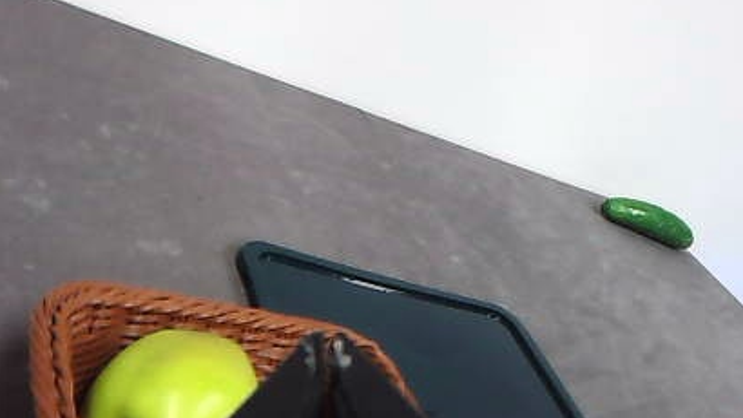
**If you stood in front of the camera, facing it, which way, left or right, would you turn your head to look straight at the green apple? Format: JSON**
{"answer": "right"}

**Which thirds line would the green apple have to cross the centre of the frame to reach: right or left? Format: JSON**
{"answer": "right"}

